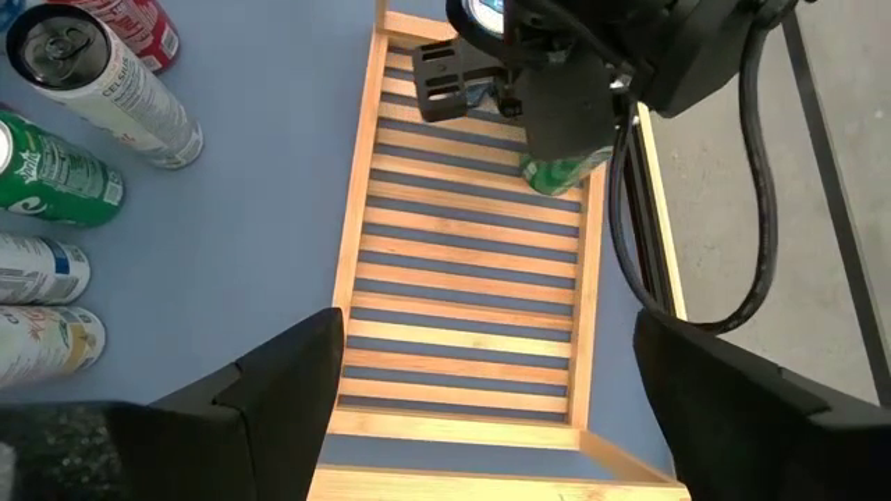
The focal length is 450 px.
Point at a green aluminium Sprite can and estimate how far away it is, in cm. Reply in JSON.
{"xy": [60, 187], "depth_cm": 32.2}
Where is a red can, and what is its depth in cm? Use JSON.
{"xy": [137, 20], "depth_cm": 36.3}
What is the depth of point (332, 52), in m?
0.456
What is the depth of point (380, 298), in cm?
43.0
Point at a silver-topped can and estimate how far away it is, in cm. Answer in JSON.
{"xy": [73, 57], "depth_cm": 26.9}
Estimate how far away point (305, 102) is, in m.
0.444
